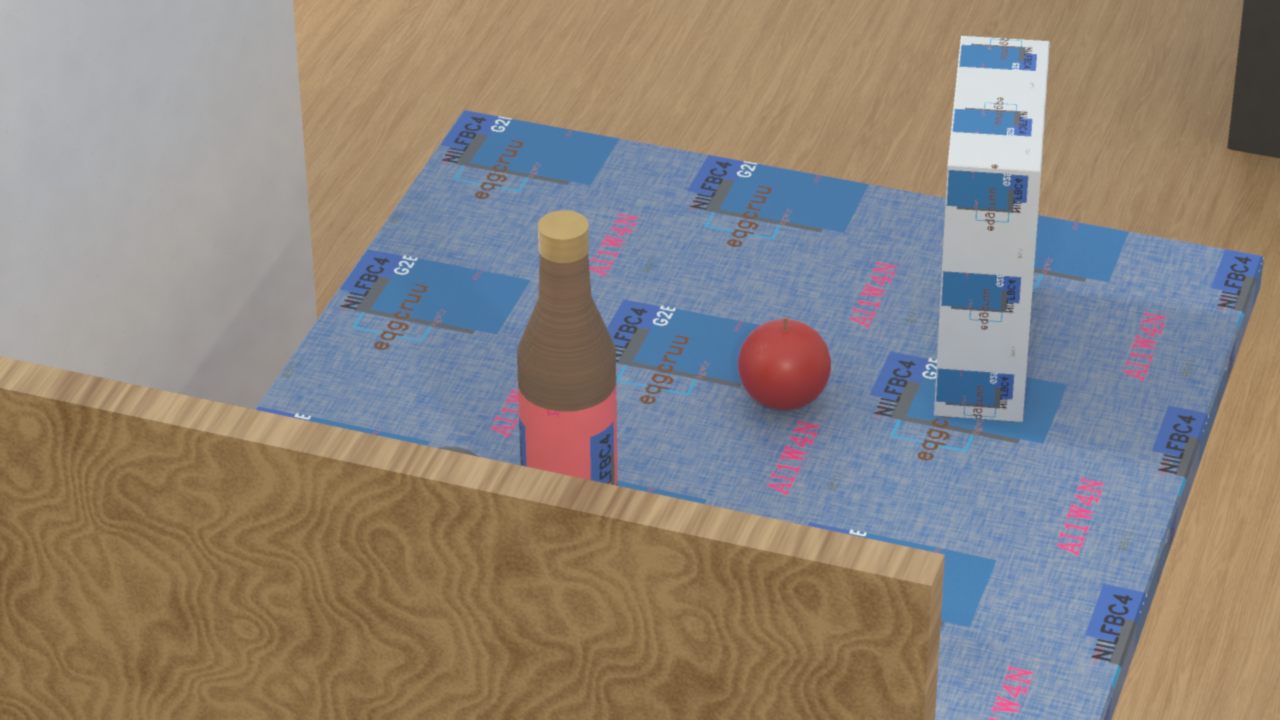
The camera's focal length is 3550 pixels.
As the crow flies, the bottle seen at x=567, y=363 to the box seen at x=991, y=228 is thirty centimetres.
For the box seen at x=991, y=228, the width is six centimetres.
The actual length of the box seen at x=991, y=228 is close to twenty-five centimetres.
